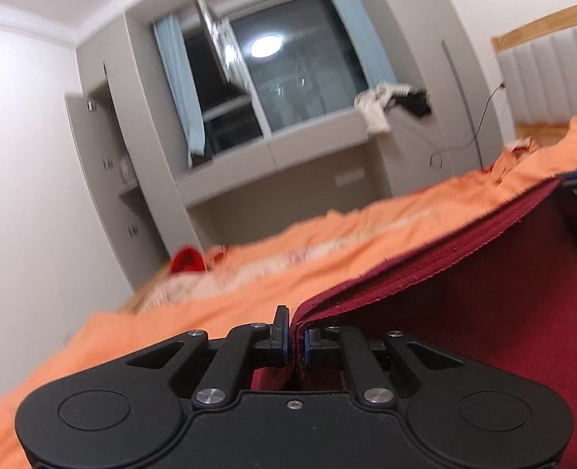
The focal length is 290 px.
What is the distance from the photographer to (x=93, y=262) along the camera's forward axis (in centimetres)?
154.1

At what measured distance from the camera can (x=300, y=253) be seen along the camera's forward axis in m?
0.895

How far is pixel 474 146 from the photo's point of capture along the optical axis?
161.7 centimetres

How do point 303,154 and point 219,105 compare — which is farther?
point 219,105

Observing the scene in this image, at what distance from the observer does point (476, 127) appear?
1.581 meters

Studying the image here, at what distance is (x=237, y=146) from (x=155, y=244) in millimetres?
1131

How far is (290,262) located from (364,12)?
224.6cm

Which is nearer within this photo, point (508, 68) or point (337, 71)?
point (508, 68)

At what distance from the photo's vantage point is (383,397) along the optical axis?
58mm

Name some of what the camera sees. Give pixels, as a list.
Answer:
- dark red knitted garment (483, 287)
- orange bedsheet (215, 287)

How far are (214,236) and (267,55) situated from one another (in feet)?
5.748

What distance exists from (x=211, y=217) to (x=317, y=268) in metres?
1.783

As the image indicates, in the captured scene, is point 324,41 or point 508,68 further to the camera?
point 324,41

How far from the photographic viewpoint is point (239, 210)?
237.9 centimetres

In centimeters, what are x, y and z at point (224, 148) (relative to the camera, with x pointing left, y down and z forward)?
(58.5, -79.1, 250.4)

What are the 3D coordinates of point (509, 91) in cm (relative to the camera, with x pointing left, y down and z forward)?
(-118.0, -79.0, 105.0)

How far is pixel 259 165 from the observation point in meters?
1.782

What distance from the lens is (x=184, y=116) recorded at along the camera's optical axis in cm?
206.7
